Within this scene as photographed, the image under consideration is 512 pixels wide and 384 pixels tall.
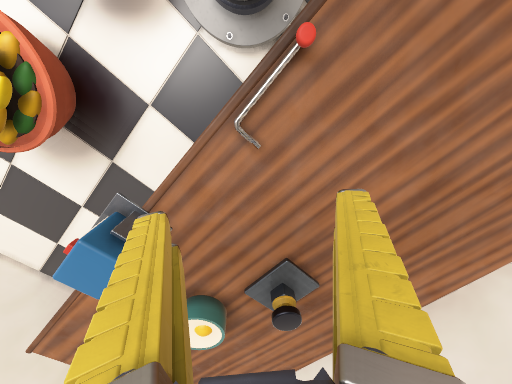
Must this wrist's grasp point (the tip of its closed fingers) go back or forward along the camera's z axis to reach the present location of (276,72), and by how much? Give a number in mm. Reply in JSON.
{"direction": "forward", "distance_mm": 76}

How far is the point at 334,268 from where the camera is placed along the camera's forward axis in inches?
4.29

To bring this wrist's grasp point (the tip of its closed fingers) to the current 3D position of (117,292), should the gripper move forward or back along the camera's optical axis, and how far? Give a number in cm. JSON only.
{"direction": "back", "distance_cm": 7.2}

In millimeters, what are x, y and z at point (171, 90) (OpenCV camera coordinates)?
(-413, -496, 908)

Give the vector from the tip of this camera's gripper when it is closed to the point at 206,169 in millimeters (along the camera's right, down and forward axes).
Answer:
(-72, -59, 132)

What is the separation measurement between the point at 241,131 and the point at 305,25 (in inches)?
4.98

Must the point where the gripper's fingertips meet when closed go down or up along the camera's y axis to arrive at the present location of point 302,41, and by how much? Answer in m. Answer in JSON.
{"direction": "up", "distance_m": 0.180}

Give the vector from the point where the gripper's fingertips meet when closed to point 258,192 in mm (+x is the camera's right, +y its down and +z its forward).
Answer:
(6, -24, 150)

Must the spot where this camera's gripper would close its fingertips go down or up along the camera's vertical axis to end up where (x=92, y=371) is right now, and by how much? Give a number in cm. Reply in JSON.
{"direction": "down", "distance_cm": 2.4}

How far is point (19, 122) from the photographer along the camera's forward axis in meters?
0.714

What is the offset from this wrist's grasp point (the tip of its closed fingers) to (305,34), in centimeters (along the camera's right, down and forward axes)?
(5.2, -18.5, 4.4)

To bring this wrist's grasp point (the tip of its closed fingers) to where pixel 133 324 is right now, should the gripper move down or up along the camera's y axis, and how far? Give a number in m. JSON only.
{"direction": "down", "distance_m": 0.019}

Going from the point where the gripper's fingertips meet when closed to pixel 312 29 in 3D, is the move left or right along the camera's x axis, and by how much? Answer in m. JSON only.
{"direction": "right", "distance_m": 0.059}

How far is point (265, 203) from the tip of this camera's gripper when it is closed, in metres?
0.159

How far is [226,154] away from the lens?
0.268 m

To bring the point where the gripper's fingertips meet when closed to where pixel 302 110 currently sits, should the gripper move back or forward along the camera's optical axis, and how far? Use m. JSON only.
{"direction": "forward", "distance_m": 0.101}

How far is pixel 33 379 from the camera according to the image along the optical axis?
1.064 m

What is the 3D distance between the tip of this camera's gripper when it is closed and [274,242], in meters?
0.206
